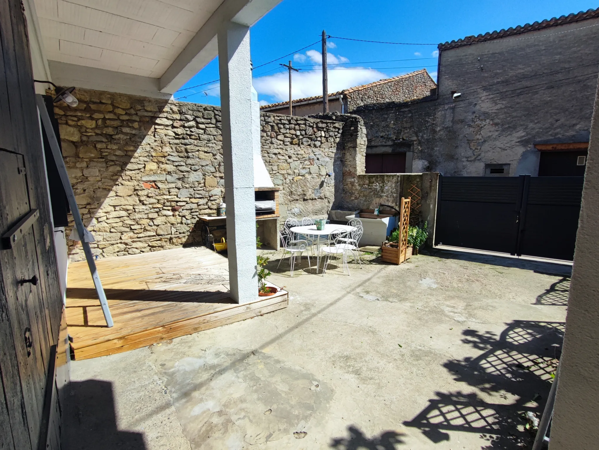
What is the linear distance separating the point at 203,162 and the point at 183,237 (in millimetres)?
1434

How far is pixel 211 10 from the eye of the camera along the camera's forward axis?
115 inches

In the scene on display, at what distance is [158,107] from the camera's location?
5.05 m

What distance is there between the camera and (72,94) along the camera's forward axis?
4.31 m

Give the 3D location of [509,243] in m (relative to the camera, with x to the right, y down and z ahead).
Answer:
(4.21, 0.37, 6.00)

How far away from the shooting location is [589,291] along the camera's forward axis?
0.98 meters

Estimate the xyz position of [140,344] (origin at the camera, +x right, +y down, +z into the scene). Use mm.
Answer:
(-1411, 1065, 2658)

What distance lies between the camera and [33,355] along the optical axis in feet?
3.59

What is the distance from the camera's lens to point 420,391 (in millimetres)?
2184

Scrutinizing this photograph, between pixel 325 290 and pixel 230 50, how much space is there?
3.11m

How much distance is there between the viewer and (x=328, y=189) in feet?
25.3

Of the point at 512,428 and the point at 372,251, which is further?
the point at 372,251

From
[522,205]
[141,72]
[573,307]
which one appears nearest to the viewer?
[573,307]

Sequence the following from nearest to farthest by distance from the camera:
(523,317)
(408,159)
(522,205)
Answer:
(523,317)
(522,205)
(408,159)

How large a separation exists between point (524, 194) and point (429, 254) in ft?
6.78

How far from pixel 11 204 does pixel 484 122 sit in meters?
11.6

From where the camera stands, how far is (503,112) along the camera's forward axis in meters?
9.37

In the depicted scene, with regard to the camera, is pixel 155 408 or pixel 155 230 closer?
pixel 155 408

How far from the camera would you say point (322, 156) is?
7.50 metres

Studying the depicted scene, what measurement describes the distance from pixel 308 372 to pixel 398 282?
266cm

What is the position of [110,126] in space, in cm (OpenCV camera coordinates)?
(-296, -154, 467)

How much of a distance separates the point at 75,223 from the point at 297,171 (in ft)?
16.7

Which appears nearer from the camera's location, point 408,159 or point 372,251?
point 372,251
